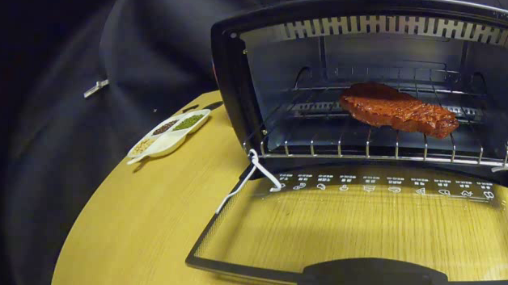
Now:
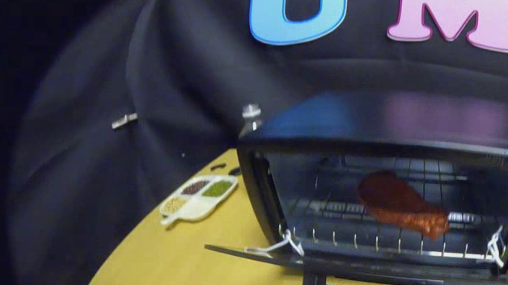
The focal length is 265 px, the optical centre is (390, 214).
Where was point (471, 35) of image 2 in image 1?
out of view
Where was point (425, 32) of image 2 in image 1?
out of view
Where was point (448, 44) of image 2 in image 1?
out of view
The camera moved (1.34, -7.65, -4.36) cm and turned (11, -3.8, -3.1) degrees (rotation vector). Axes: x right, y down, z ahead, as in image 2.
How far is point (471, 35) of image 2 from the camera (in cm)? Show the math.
Match in image 1: out of view, so can't triangulate
Depth ≈ 50.3 cm
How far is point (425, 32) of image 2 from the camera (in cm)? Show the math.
Match in image 1: out of view, so can't triangulate
Depth ≈ 50.7 cm
